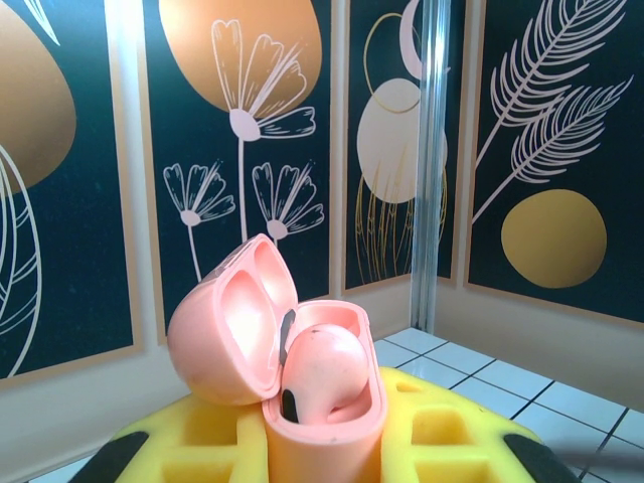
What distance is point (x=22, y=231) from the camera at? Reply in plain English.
438 mm from the camera.
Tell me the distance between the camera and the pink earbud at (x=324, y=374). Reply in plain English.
67 mm or so.
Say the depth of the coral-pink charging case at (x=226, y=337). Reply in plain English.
61 mm, roughly.
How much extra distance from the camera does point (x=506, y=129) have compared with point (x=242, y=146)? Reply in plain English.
156 mm farther.
